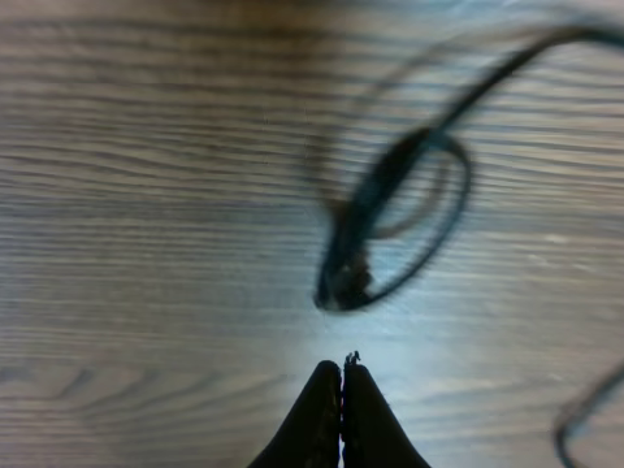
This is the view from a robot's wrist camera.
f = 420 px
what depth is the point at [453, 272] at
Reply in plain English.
It's 16.6 cm away.

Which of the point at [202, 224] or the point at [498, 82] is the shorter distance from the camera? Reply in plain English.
The closer one is the point at [498, 82].

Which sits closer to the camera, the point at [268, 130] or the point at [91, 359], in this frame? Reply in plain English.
The point at [268, 130], I think.

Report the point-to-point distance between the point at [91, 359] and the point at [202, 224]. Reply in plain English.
9.7 cm or so.

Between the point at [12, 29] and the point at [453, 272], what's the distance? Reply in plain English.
My estimate is 16.8 cm.

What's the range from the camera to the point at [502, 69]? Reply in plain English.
12.6 cm from the camera.

